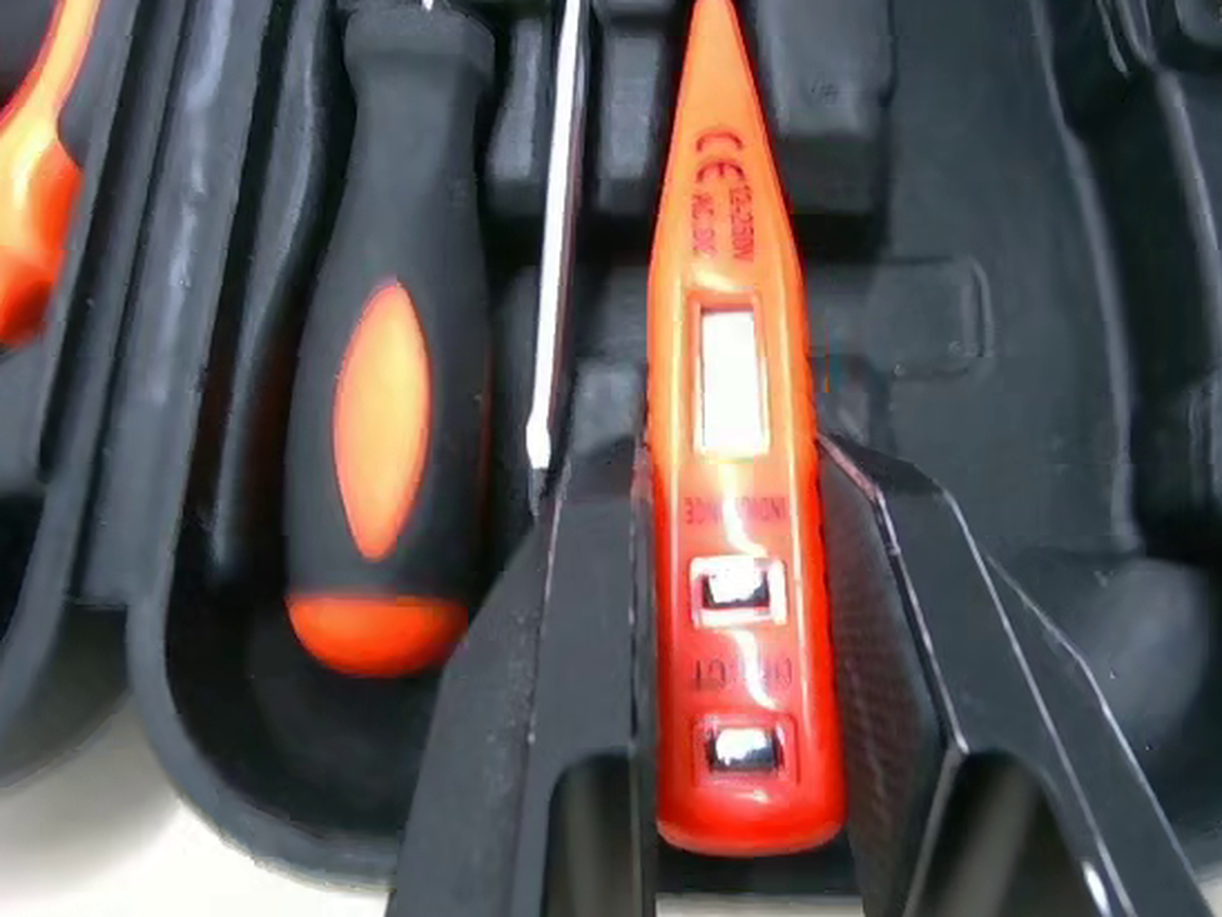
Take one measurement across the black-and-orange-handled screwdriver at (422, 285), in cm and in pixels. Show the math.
True span ~ 2.3 cm
Opposite edges: (318, 280), (485, 288)
Span in the image = sqrt((485 - 318)**2 + (288 - 280)**2) = 167 px
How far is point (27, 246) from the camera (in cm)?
12.0
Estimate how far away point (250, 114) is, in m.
0.121
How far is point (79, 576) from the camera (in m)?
0.104
